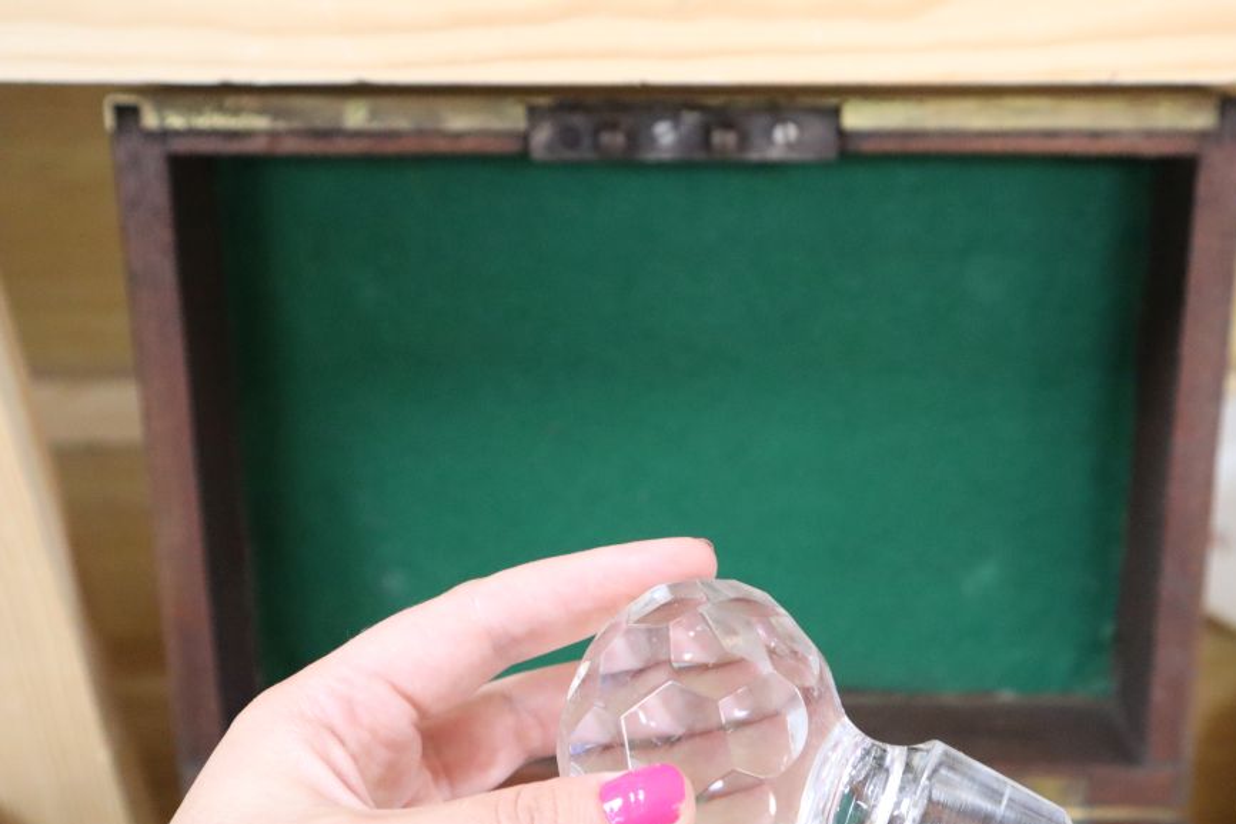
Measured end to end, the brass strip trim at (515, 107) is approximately 27.5 cm.
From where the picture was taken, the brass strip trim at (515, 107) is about 48.6 cm away.
